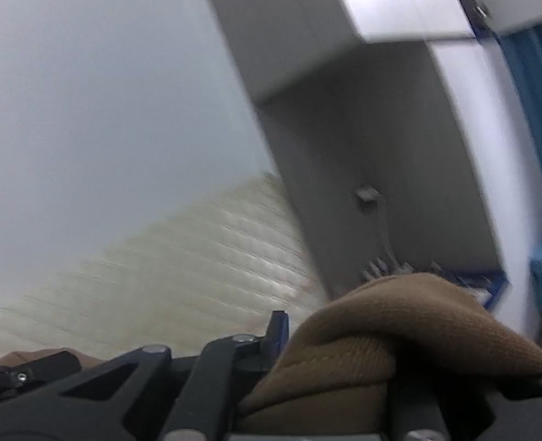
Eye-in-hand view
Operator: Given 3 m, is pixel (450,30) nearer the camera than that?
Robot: Yes
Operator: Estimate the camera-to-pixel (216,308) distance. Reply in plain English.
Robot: 1.10 m.
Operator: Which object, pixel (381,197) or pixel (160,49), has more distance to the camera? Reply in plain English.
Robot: Pixel (381,197) is the more distant one.
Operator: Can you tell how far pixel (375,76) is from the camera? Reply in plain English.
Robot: Around 1.38 m.
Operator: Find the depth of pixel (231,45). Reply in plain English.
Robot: I'd estimate 1.29 m.
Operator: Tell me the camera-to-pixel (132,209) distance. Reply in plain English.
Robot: Maybe 1.07 m.
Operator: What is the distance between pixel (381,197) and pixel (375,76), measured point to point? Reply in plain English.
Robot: Close to 0.46 m.
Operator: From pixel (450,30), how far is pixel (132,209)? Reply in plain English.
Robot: About 1.26 m.
